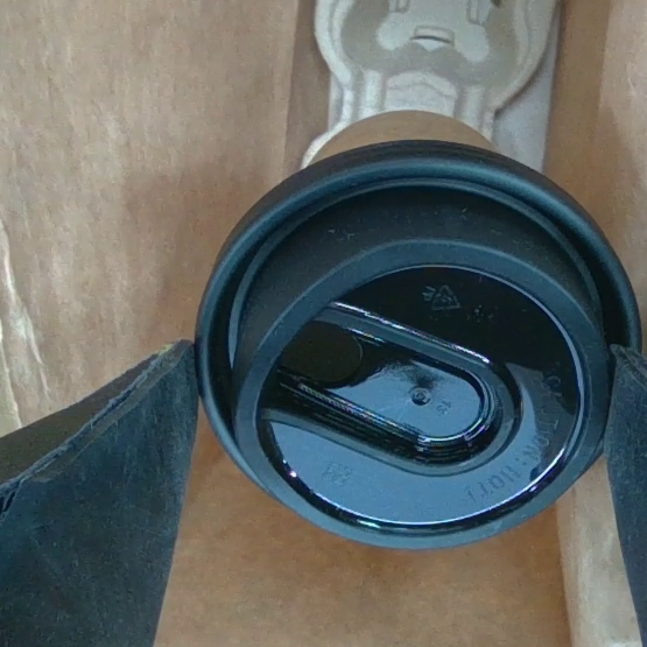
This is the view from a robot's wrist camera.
The black lid at (420, 306) is how far from the camera, in inches?
Answer:
~5.1in.
Any idea how wide the black lid at (420, 306) is, in inches?
Answer:
~2.9in.
